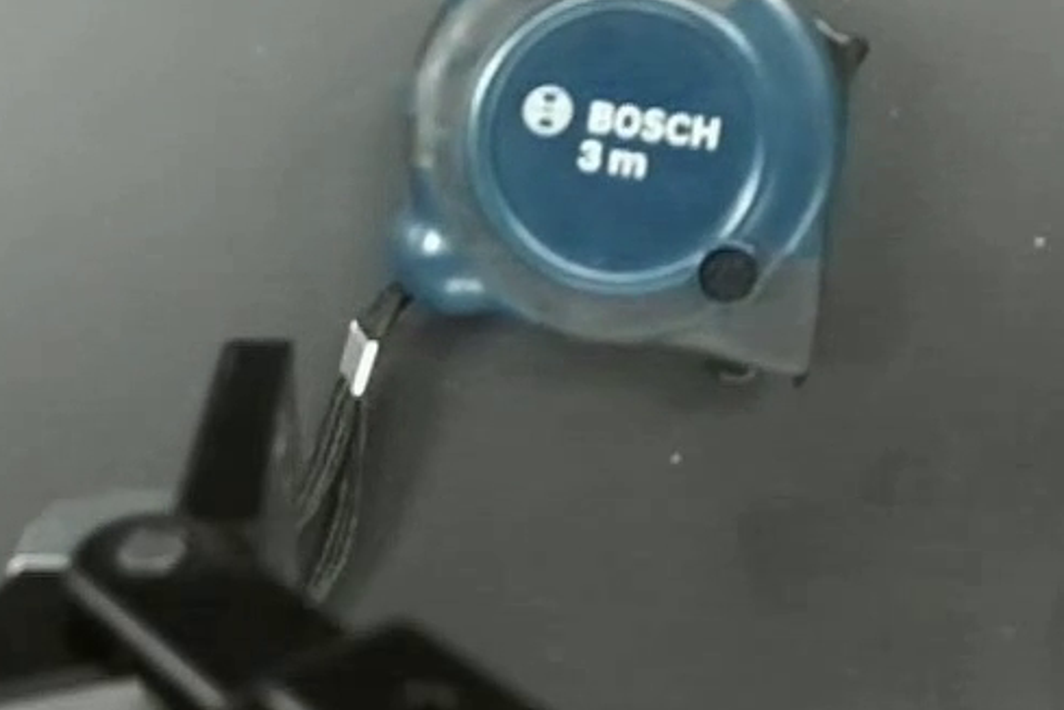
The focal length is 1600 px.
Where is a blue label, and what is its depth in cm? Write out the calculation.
Location: (612, 118)
Endpoints: (481, 158), (755, 125)
Size in the image = sqrt((755 - 481)^2 + (158 - 125)^2) = 276 px
True size ≈ 3.8 cm
Depth = focal length * true size / size in the image = 1600 * 3.8 / 276 = 22.0 cm
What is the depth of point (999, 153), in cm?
24.7
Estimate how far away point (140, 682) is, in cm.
10.8
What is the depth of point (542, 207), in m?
0.222
